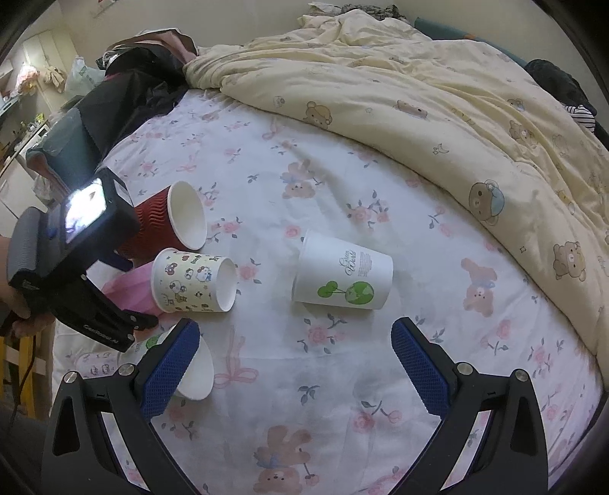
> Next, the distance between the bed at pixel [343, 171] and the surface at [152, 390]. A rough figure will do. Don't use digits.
Thirty-one centimetres
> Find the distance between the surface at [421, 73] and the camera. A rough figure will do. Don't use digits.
Forty centimetres
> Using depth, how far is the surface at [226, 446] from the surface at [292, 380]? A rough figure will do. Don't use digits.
Ten centimetres
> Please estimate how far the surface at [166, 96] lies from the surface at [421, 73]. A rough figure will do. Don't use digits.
Eighty-eight centimetres
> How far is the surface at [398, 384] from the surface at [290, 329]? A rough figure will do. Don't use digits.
Twelve centimetres
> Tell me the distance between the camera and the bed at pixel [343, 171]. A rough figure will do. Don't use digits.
Thirty centimetres
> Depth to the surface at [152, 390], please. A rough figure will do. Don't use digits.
Six centimetres
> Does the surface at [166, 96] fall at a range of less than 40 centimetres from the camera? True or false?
False
